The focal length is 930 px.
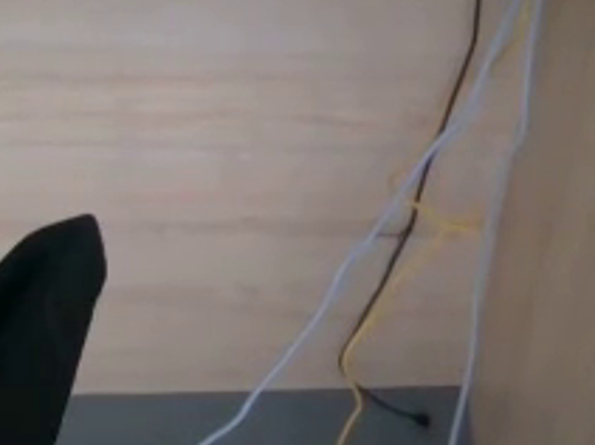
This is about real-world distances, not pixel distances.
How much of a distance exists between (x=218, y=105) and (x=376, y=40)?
17.2 cm

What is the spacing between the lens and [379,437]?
120.8 centimetres

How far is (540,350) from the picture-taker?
2.863ft

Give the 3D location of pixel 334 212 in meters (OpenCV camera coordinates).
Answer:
(0.046, -0.006, 1.064)

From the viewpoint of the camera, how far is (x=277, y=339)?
1211mm

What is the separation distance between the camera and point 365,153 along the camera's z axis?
100.5cm

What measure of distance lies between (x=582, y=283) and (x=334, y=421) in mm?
560

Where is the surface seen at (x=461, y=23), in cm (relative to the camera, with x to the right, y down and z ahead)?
(15.7, -18.3, 89.5)

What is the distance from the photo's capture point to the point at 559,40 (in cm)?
80.8

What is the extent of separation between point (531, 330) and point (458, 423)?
1.137 ft

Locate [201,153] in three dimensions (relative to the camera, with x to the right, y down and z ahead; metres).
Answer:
(-0.094, -0.067, 1.014)

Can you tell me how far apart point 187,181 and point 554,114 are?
40.6cm

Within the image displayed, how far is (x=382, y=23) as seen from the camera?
0.900 m

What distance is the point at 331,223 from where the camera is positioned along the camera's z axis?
107.5 cm

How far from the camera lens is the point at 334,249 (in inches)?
43.26

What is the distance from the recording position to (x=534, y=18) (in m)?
0.855

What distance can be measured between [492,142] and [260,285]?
33.5 cm
